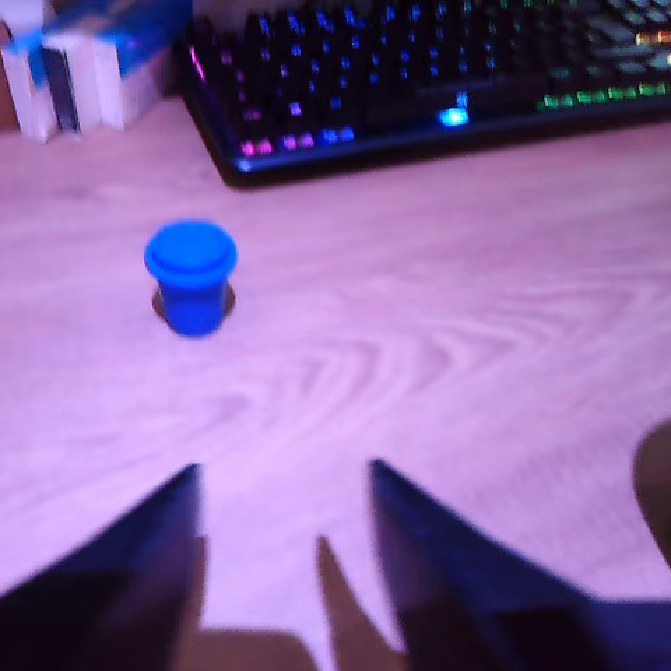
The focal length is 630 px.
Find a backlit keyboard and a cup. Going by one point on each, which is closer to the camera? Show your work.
Backlit keyboard: at (316, 87), depth ≈ 34.8 cm
Cup: at (192, 255), depth ≈ 24.1 cm
Compare the depths: 24.1 < 34.8
Closer to the camera: cup
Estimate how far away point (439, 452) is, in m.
0.234
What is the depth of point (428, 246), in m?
0.318
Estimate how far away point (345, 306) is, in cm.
28.6
